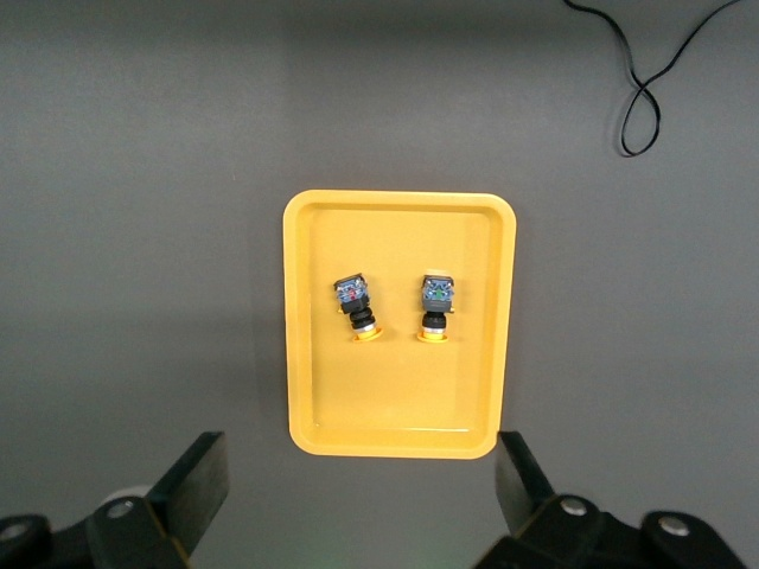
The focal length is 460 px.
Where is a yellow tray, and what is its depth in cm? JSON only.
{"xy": [391, 396], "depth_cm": 59.5}
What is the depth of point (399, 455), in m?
0.59
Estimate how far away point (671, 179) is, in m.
0.53
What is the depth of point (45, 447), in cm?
62.8
